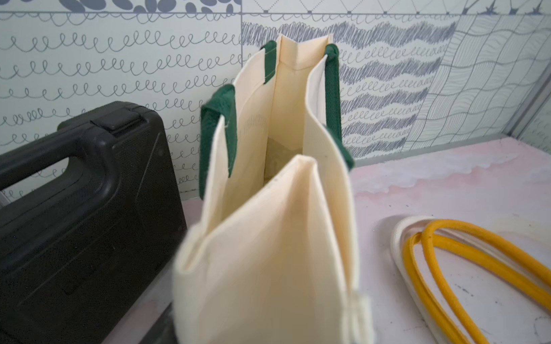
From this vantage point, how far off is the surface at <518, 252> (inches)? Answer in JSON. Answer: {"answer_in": 13}
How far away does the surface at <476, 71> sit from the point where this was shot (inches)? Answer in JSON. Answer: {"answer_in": 21}
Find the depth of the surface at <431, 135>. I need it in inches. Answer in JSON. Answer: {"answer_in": 24}
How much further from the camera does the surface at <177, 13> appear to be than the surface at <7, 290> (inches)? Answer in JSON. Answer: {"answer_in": 6}
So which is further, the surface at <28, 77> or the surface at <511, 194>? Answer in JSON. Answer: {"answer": "surface at <511, 194>"}
